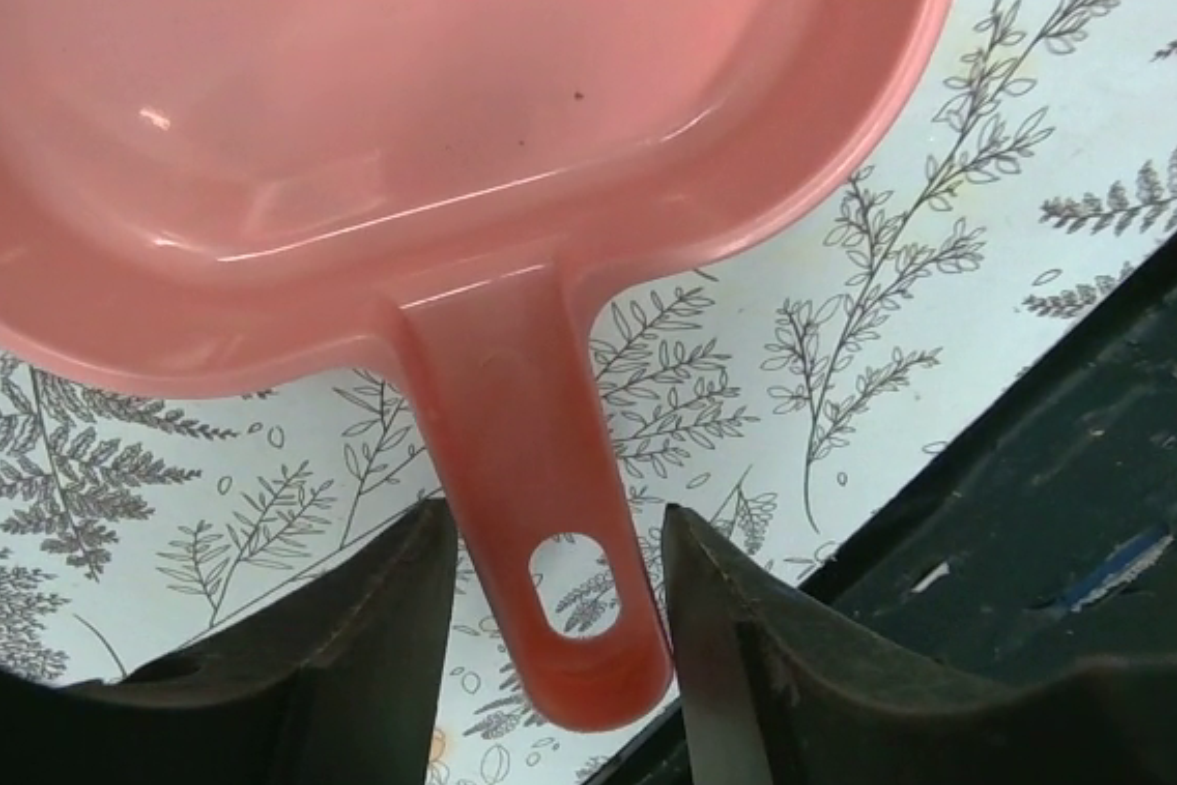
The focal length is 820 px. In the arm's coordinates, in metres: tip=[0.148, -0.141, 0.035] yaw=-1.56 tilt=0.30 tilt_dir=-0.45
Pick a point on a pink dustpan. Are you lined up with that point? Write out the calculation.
Pink dustpan: at (438, 106)
Spot straight below the gripper: (544, 447)
Offset right in the picture: about -0.015 m
Offset up in the picture: about 0.069 m
Picture right, in the arm's axes = (cos(yaw), sin(yaw)) = (cos(-1.56), sin(-1.56)) = (0.011, -1.000)
Picture up, in the arm's axes = (-sin(yaw), cos(yaw)) = (1.000, 0.011)
Move = offset right * picture right + offset up * picture up = -0.015 * (0.011, -1.000) + 0.069 * (1.000, 0.011) = (0.069, 0.016) m
Goal = tip + move = (0.148, -0.141) + (0.069, 0.016) = (0.217, -0.125) m
Distance to move = sqrt(0.069^2 + 0.016^2) = 0.071 m
Lined up (within 0.02 m)? 0.071 >= 0.02, so no
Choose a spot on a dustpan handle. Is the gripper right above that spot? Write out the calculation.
Dustpan handle: at (533, 438)
Spot straight below the gripper: (544, 447)
Offset right in the picture: about -0.005 m
Offset up in the picture: about 0.029 m
Picture right, in the arm's axes = (cos(yaw), sin(yaw)) = (cos(-1.56), sin(-1.56)) = (0.011, -1.000)
Picture up, in the arm's axes = (-sin(yaw), cos(yaw)) = (1.000, 0.011)
Move = offset right * picture right + offset up * picture up = -0.005 * (0.011, -1.000) + 0.029 * (1.000, 0.011) = (0.029, 0.005) m
Goal = tip + move = (0.148, -0.141) + (0.029, 0.005) = (0.177, -0.136) m
Distance to move = sqrt(0.029^2 + 0.005^2) = 0.029 m
Lined up (within 0.02 m)? 0.029 >= 0.02, so no
